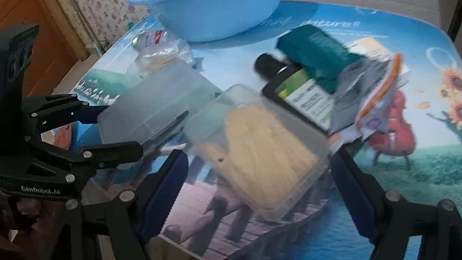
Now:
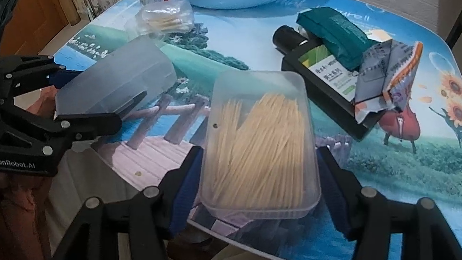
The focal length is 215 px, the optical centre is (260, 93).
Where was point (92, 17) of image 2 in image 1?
[100, 52]
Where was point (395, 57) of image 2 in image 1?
[368, 79]
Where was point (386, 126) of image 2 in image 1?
[376, 144]
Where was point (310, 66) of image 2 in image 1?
[287, 96]
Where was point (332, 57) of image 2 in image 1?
[311, 81]
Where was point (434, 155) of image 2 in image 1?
[433, 168]
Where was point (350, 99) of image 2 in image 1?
[326, 129]
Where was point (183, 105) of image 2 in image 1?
[177, 145]
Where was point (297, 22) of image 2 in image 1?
[277, 47]
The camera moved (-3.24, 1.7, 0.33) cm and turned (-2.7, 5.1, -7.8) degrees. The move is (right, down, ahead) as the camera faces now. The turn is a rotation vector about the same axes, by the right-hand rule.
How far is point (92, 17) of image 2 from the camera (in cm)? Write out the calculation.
Same point in image 1: (100, 52)
Lens distortion: too large to triangulate
Depth by eye ≈ 107.0 cm
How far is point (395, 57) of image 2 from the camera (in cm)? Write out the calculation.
Same point in image 1: (368, 79)
Lens distortion: too large to triangulate
Depth by eye ≈ 11.7 cm
